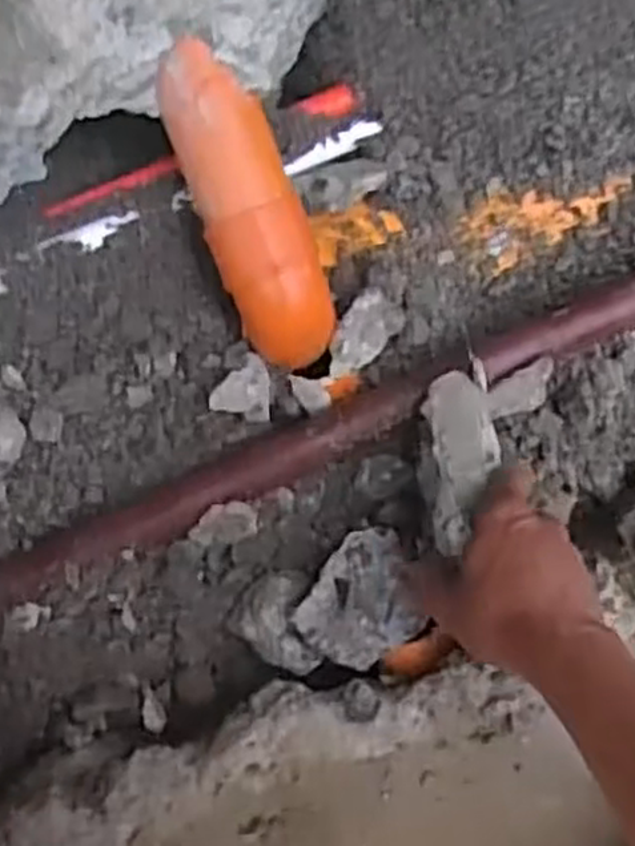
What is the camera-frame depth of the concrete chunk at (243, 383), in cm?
61.0
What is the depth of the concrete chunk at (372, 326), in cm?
61.7
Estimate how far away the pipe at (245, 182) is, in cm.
58.0
